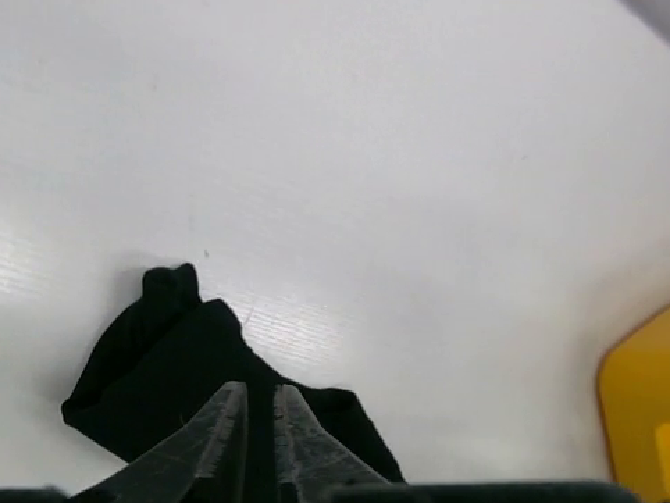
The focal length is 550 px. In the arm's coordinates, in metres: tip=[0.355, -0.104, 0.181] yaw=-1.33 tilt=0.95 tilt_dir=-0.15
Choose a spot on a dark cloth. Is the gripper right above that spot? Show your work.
Dark cloth: at (173, 348)
Spot straight below the gripper: (132, 356)
Offset right in the picture ≈ 0.020 m
Offset up in the picture ≈ 0.004 m
Picture right, in the arm's axes = (cos(yaw), sin(yaw)) = (cos(-1.33), sin(-1.33)) = (0.238, -0.971)
Picture up, in the arm's axes = (-sin(yaw), cos(yaw)) = (0.971, 0.238)
Move = offset right × picture right + offset up × picture up = 0.020 × (0.238, -0.971) + 0.004 × (0.971, 0.238) = (0.009, -0.018) m
Target = tip + move = (0.355, -0.104) + (0.009, -0.018) = (0.364, -0.122) m
Length of the move = √(0.009² + (-0.018)²) = 0.02012 m
Lined up (within 0.02 m)? 0.02012 ≥ 0.02, so no
